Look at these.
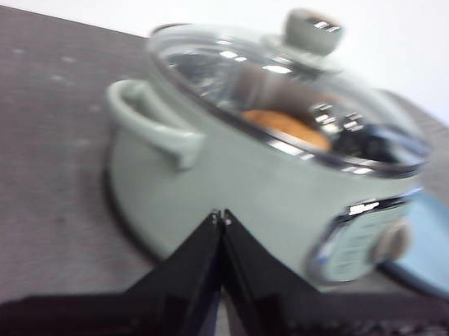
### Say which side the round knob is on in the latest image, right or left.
right

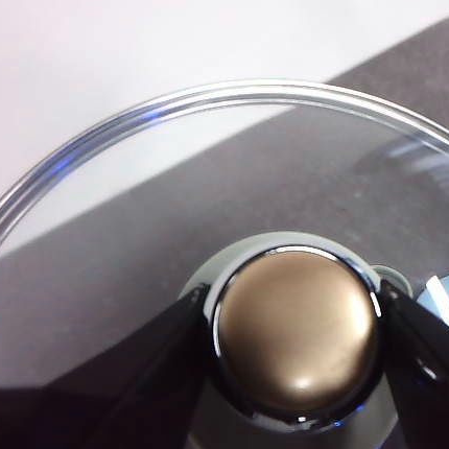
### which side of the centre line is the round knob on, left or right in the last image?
right

